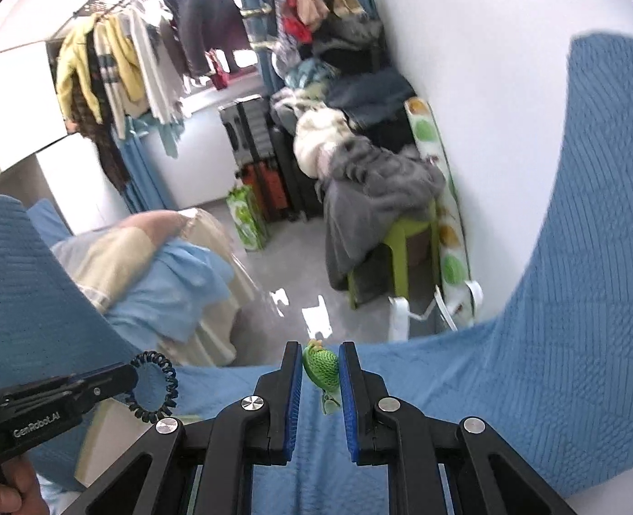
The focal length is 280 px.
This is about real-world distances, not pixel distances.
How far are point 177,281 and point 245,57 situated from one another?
71.27 inches

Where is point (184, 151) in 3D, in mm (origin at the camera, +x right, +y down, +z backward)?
(-1126, -933, -2098)

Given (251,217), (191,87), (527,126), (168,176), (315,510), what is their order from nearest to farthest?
(315,510) < (527,126) < (251,217) < (191,87) < (168,176)

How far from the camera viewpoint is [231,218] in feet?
6.794

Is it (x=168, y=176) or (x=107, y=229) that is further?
(x=168, y=176)

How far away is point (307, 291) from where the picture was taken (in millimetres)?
1251

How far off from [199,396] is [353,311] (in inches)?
29.12

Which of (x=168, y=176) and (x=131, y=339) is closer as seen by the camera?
(x=131, y=339)

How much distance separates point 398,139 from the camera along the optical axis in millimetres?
954

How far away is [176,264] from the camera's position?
0.694 m

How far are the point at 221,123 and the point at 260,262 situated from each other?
4.198ft

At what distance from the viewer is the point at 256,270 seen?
1.469m

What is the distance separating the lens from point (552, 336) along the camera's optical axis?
27.5 cm

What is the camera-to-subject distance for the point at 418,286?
109.1 cm

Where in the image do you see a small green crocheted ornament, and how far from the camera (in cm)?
(322, 369), 11.9 cm

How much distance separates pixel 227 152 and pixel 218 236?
1505mm

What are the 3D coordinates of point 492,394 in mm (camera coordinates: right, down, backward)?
(276, 208, -335)

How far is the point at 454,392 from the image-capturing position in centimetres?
35.9
